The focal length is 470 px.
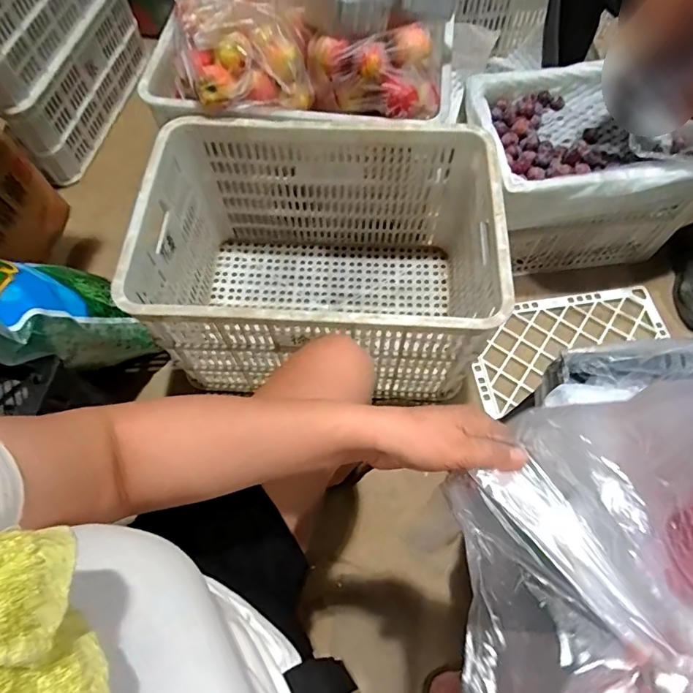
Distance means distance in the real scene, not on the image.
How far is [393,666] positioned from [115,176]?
1.347 metres

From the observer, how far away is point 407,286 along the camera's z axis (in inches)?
44.05

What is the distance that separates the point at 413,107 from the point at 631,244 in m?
0.632

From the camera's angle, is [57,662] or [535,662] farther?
[535,662]

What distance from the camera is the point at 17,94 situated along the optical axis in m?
1.034

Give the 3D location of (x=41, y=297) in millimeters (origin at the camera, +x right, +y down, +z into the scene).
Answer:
(-474, -77, 723)

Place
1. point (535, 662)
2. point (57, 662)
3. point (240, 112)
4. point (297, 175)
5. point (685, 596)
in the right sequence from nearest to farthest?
point (57, 662) → point (685, 596) → point (535, 662) → point (240, 112) → point (297, 175)

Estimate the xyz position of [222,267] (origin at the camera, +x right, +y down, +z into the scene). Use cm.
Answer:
(-30.2, -19.2, 113.6)

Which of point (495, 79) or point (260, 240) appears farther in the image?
point (260, 240)

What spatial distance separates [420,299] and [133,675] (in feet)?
3.172

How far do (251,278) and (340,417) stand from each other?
82.9 cm

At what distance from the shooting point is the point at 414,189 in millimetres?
992

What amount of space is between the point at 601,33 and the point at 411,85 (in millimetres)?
860

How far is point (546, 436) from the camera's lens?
13.99 inches

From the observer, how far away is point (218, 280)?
112.8 centimetres

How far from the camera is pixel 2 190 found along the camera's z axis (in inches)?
38.53

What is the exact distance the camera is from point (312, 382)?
1.649ft

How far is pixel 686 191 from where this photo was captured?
0.909 metres

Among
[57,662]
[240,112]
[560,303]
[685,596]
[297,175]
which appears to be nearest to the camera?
[57,662]

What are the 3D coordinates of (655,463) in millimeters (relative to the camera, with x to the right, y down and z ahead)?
(203, 77, 306)

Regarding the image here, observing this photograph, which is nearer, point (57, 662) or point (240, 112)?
point (57, 662)

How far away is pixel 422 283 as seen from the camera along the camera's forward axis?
44.08 inches

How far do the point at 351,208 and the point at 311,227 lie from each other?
0.122 meters
